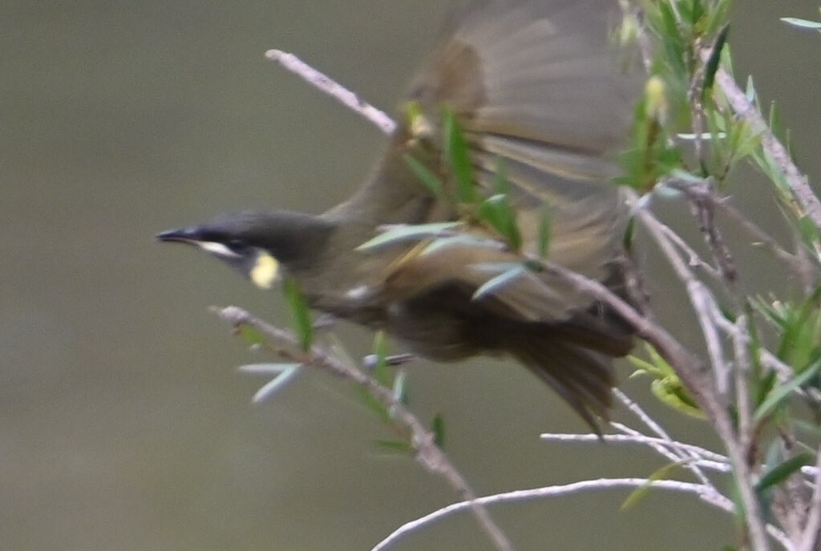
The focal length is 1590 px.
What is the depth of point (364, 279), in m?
0.633
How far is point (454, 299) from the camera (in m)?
0.616
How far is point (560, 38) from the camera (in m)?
0.595
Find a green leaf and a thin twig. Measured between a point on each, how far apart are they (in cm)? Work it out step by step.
Green leaf: pixel (409, 235), depth ≈ 50.7 cm
Thin twig: pixel (651, 442), depth ≈ 64.7 cm
Gap across the image ≈ 12.7 cm
Depth gap = 64.7 − 50.7 = 14.0 cm
Total distance = √(gap across the image² + depth gap²) = √(12.7² + 14.0²) = 18.9 cm
